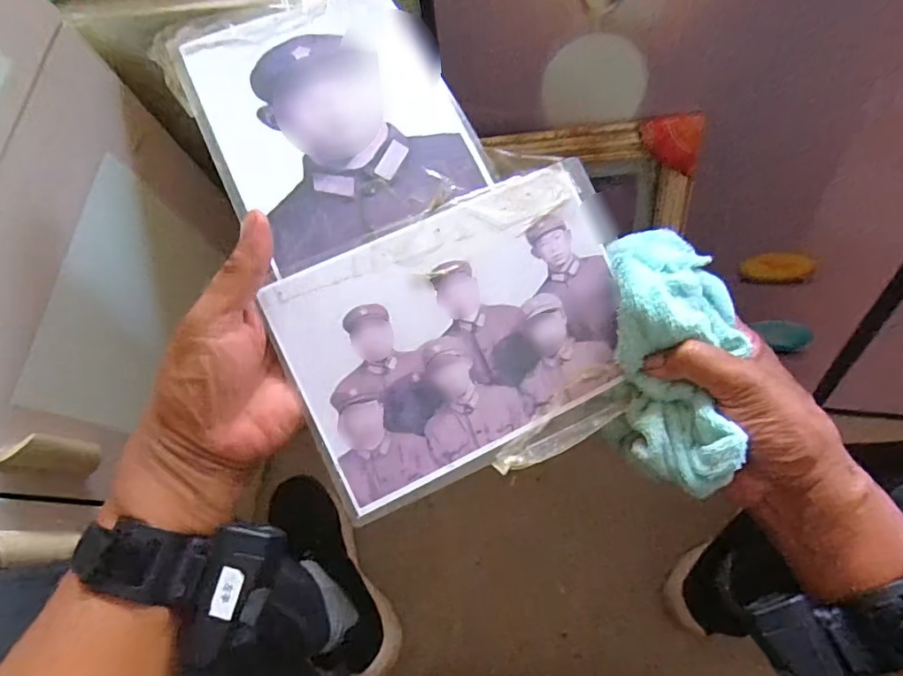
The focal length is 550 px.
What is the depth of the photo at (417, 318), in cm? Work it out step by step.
Endpoints: (304, 406), (614, 282)
Physical span: about 20.8 cm
Span in pixels = sqrt((614 - 304)^2 + (406 - 282)^2) = 334 px
Distance from the camera = focal length * physical span / span in pixels = 550 * 20.8 / 334 = 34.3 cm
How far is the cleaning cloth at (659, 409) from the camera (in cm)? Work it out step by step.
Endpoints: (678, 234), (685, 491)
Physical span: about 16.3 cm
Span in pixels = sqrt((685 - 678)^2 + (491 - 234)^2) = 257 px
Distance from the camera = focal length * physical span / span in pixels = 550 * 16.3 / 257 = 34.9 cm
